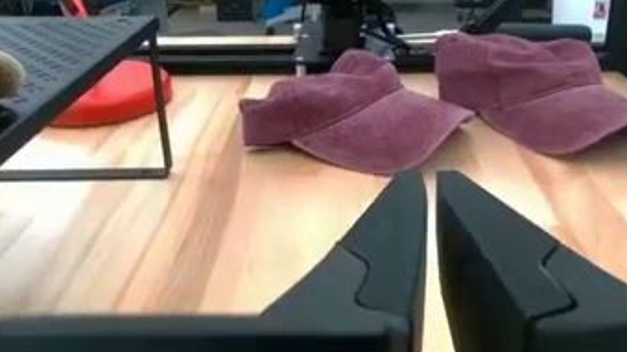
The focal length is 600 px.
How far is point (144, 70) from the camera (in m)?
0.679
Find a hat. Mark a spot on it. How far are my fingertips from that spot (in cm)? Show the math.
Where the fingertips would meet: pixel (434, 202), depth ≈ 11.0 cm
Hat: pixel (367, 126), depth ≈ 52.8 cm
Ahead = object depth - fingertip depth = 52.8 - 11.0 = 41.8 cm
Right of the fingertips ≈ -2.0 cm
Down from the fingertips ≈ 0.6 cm
Total distance = √(ahead² + right² + down²) = √(41.8² + (-2.0)² + 0.6²) = 41.9 cm
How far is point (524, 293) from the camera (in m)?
0.063
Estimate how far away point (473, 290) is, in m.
0.079
